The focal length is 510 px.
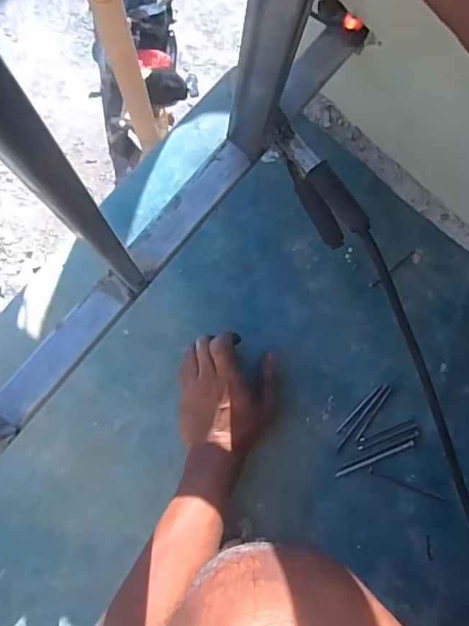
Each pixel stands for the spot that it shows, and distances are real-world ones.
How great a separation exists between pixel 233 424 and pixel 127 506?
0.497 feet

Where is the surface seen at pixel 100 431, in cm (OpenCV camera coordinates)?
(-14.2, 12.8, 56.7)

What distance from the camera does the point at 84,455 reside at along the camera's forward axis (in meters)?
0.566

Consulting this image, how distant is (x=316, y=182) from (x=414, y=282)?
0.215 m

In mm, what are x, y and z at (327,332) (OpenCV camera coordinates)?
(109, 22, 584)

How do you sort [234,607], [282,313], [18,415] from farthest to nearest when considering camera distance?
1. [282,313]
2. [18,415]
3. [234,607]

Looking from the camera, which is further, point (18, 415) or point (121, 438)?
point (121, 438)

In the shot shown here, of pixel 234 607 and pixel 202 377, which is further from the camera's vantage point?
pixel 202 377

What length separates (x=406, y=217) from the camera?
59.6 cm

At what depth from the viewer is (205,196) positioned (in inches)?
18.16

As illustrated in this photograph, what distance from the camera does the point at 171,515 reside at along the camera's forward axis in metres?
0.459

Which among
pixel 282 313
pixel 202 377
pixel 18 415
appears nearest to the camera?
pixel 18 415

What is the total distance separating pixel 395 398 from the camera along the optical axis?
57.7 centimetres

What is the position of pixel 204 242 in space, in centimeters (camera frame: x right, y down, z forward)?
(-3.1, -7.8, 57.0)

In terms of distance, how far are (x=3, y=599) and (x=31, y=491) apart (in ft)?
0.351

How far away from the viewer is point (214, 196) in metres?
0.462

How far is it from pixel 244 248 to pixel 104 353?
7.49 inches

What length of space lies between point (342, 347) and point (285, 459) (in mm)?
142

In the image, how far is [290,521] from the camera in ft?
1.860

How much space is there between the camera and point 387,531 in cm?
57.1

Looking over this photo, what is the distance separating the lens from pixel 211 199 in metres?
0.462

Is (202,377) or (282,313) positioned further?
(282,313)

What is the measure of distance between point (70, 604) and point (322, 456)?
11.89 inches
